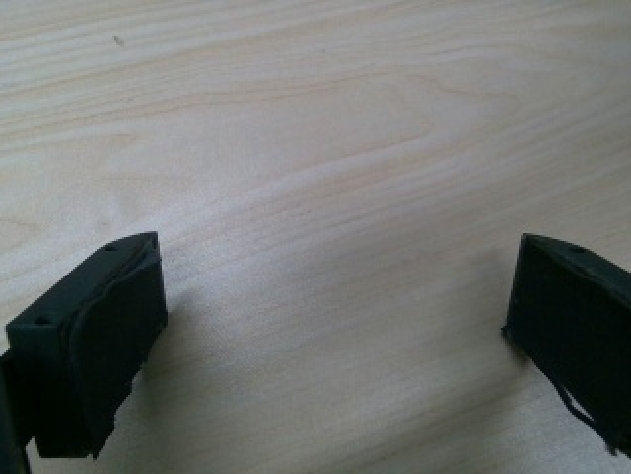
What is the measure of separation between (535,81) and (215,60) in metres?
0.110

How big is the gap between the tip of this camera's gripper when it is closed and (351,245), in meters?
0.010

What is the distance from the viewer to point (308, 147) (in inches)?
5.27

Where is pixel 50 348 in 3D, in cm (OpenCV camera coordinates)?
(-3.8, 1.6, 6.0)

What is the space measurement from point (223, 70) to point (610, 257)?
0.437 ft

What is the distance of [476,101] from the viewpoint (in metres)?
0.143

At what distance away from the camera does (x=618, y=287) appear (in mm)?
72

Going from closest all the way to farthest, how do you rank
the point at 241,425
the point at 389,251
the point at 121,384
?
1. the point at 121,384
2. the point at 241,425
3. the point at 389,251

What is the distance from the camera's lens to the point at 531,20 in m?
0.161

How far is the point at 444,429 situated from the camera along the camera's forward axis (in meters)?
0.102

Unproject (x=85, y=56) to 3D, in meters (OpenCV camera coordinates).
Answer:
(-0.081, -0.064, 0.148)

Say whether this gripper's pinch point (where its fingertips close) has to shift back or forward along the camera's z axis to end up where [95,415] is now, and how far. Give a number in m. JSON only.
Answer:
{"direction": "back", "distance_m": 0.049}

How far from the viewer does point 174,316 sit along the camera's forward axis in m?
0.111

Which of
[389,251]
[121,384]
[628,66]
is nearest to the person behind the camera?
[121,384]

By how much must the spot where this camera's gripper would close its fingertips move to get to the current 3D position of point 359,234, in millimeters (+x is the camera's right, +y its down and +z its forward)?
(7, -8, 9)

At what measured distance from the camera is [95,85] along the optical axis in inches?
5.59

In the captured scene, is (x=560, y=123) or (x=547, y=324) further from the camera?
(x=560, y=123)

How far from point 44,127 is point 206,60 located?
57mm

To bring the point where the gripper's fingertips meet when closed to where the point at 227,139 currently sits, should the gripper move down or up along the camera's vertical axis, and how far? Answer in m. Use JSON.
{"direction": "up", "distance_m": 0.038}

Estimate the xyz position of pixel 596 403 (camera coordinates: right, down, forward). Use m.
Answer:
(0.048, 0.028, 0.074)

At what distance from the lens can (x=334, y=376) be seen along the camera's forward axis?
106mm

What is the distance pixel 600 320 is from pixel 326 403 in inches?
2.38

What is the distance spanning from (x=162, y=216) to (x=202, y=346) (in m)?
0.040

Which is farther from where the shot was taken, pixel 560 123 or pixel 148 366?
pixel 560 123

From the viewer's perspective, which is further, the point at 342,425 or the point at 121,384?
the point at 342,425

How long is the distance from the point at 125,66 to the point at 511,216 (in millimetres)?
136

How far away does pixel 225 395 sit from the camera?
4.06 inches
